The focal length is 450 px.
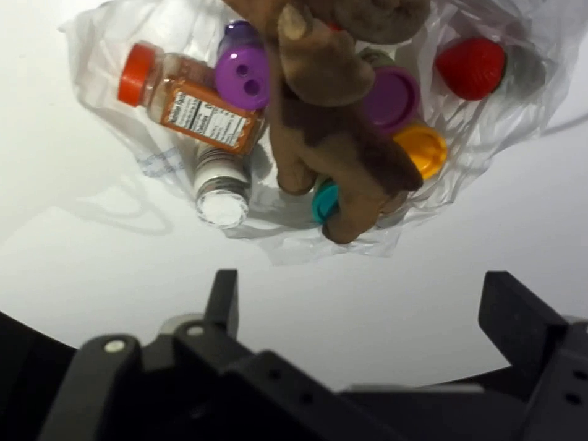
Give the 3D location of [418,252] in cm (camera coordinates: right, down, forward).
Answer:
(14.3, 3.7, 53.1)

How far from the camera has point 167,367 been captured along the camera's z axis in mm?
109

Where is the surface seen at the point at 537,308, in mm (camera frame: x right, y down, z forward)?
(68, 25, 130)

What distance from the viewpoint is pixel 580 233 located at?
1.723ft

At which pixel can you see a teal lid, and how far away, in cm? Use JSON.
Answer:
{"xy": [326, 201], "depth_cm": 37.4}

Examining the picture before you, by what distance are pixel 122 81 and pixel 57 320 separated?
39.5 centimetres

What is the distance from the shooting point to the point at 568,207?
0.50m

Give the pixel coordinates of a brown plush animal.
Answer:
(329, 137)

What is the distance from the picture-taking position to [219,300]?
0.434 ft

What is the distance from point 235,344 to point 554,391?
0.07 metres

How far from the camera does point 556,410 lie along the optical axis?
8.2 cm

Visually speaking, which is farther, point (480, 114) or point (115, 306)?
point (115, 306)

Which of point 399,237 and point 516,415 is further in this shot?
point 399,237

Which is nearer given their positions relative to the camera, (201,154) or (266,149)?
(201,154)

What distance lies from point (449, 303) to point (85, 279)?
458 mm

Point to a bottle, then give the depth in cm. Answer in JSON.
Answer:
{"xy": [221, 190], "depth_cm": 32.6}

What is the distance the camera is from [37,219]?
45.0cm

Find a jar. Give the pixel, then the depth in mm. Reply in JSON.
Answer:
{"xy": [206, 118], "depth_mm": 325}

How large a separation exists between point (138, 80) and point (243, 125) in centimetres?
7.8

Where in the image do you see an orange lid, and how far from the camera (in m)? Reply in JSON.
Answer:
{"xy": [426, 149], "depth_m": 0.353}

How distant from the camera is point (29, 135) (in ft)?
1.26

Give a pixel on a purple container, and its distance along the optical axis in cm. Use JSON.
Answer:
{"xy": [244, 78], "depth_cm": 30.0}

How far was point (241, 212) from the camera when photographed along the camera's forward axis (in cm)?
33.9
